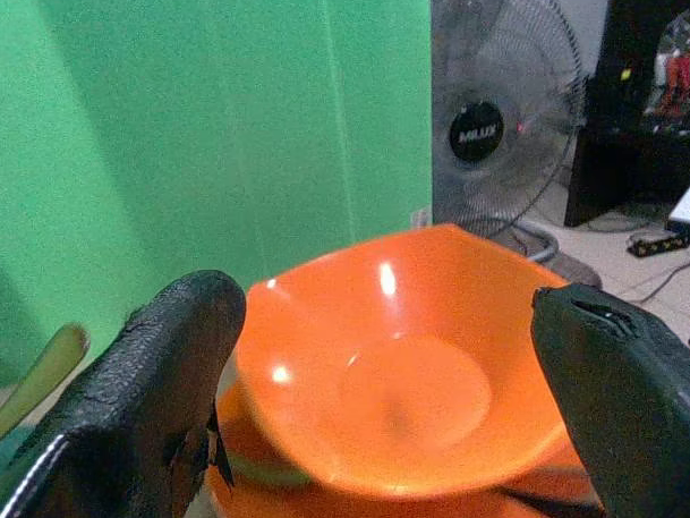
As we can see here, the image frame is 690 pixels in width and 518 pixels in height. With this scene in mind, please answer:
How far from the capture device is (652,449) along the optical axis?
0.06 meters

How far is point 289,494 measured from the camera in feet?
0.76

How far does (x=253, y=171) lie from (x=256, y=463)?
19.8cm

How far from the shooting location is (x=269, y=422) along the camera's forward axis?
0.21m

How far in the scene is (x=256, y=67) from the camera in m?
0.31

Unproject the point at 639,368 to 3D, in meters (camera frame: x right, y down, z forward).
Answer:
(0.042, 0.016, 0.066)

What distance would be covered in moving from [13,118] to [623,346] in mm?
318

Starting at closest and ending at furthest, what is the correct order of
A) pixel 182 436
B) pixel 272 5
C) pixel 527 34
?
pixel 182 436 < pixel 272 5 < pixel 527 34

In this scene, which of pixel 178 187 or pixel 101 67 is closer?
pixel 101 67

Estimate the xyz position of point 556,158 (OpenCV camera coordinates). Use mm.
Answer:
(369, -176, 803)

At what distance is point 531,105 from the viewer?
2.401 feet

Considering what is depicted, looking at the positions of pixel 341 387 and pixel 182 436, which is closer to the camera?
pixel 182 436

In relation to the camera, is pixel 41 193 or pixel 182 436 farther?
pixel 41 193

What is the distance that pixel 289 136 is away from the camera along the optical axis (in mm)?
343

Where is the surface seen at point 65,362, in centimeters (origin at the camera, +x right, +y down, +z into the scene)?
(-11.1, 4.1, 18.4)

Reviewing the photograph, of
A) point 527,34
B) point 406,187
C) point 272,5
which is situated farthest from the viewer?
point 527,34

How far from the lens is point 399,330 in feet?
1.01

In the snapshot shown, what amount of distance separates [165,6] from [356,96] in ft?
0.47

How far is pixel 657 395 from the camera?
2.45 inches

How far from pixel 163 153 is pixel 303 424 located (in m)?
0.20

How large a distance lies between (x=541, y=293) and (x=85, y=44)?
0.28m

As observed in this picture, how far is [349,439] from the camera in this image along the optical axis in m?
0.24

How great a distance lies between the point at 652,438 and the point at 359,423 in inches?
7.96
